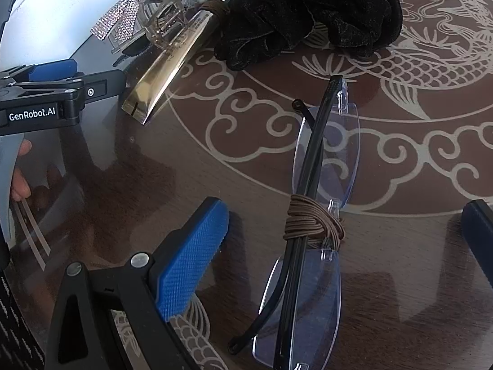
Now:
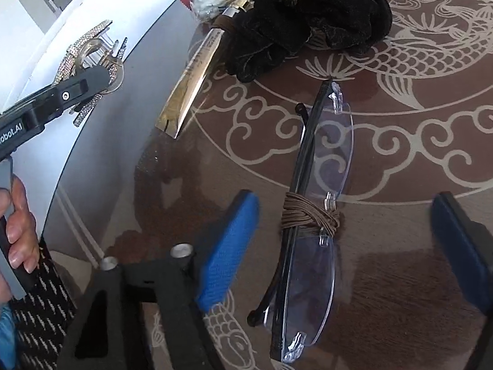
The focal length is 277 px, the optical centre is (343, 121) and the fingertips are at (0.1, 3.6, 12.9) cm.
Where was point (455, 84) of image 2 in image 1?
[459, 99]
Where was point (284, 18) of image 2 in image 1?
[289, 7]
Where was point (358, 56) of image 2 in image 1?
[361, 59]
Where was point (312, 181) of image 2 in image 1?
[317, 185]
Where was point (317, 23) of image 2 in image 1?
[327, 16]
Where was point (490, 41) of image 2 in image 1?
[490, 62]
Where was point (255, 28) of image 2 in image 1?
[257, 12]
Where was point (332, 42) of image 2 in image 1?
[342, 37]
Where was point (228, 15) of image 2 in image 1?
out of view
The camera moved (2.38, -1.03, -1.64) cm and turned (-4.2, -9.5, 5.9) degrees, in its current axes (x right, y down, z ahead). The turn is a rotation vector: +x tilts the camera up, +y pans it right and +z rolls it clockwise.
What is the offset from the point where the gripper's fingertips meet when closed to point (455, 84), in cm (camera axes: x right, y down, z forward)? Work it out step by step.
In image 1: (459, 99)
Lens distortion: small
Without the rotation = (459, 99) rotated by (4.2, 9.5, -5.9) degrees = (515, 60)
Parallax in x = 515 − 455 = 60 px
Pixels from centre = 515 − 343 = 172 px
Depth = (focal length × move right − pixels from centre × move ahead) ÷ parallax = (277 × 2.38 − 172 × (-1.64)) ÷ 60 = (659.26 − (-282.08)) ÷ 60 = 941.34 ÷ 60 = 15.7 cm
Right of the camera ≈ 6.8 cm
Down from the camera ≈ -2.2 cm
Offset = (right, down, depth) − fingertips = (6.8, -2.2, 15.7) − (0.1, 3.6, 12.9) = (6.7, -5.8, 2.8) cm
Is that point where the fingertips would close? no
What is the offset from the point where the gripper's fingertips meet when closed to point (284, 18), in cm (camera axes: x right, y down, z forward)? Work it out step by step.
In image 1: (289, 7)
Lens distortion: small
Without the rotation = (289, 7) rotated by (4.2, 9.5, -5.9) degrees = (322, -11)
Parallax in x = 322 − 284 = 38 px
Pixels from centre = 322 − 343 = -21 px
Depth = (focal length × move right − pixels from centre × move ahead) ÷ parallax = (277 × 2.38 − (-21) × (-1.64)) ÷ 38 = (659.26 − 34.44) ÷ 38 = 624.82 ÷ 38 = 16.4 cm
Right of the camera ≈ -3.7 cm
Down from the camera ≈ -6.5 cm
Offset = (right, down, depth) − fingertips = (-3.7, -6.5, 16.4) − (0.1, 3.6, 12.9) = (-3.8, -10.1, 3.5) cm
Is that point where the fingertips would close? no
